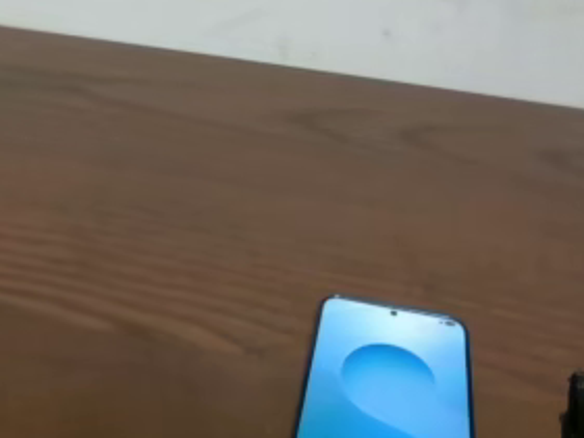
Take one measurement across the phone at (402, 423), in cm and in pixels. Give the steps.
Real span ≈ 7.6 cm
Edges: (298, 423), (472, 423)
Span in the image = 472 − 298 = 174 px
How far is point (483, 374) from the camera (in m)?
0.327
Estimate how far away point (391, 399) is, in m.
0.297
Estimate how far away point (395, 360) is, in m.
0.317
